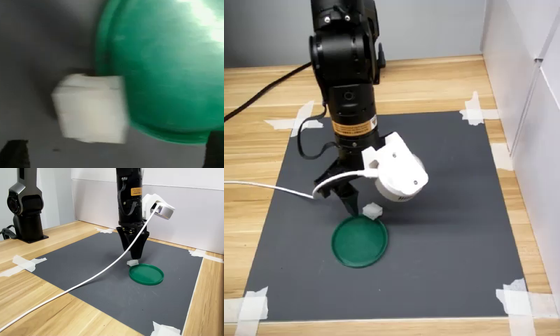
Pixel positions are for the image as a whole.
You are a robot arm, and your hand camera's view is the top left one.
1. narrower than 7 cm, the terminal at (89, 107)? Answer yes or no.
Yes
